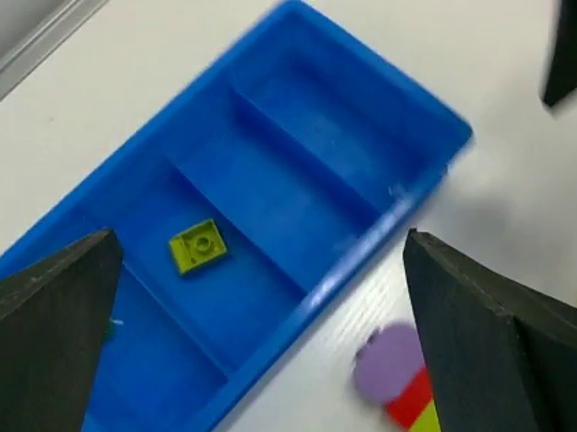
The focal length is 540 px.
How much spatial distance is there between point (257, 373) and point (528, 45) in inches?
15.46

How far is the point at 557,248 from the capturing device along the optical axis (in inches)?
17.69

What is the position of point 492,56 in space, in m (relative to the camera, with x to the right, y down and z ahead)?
(0.195, -0.153, 0.505)

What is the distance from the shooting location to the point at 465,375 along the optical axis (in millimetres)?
105

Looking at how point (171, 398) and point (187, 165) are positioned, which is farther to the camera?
point (187, 165)

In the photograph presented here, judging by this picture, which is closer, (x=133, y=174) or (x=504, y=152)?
(x=133, y=174)

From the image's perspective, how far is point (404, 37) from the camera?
0.519 meters

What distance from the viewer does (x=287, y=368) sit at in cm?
44.2

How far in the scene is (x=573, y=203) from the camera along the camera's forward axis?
0.458 metres

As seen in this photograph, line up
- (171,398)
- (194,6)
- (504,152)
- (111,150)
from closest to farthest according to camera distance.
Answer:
1. (171,398)
2. (504,152)
3. (111,150)
4. (194,6)

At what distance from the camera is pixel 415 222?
1.529ft

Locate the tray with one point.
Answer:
(320, 141)

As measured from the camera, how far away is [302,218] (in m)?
0.472

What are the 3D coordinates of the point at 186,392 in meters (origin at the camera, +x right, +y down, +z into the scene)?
(-0.082, 0.141, 0.440)

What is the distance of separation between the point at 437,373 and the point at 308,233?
345mm

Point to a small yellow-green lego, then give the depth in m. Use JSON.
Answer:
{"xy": [198, 246], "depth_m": 0.459}

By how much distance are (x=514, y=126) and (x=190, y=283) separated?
1.051 feet

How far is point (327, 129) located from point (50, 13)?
0.337 m

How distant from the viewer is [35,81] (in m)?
0.540
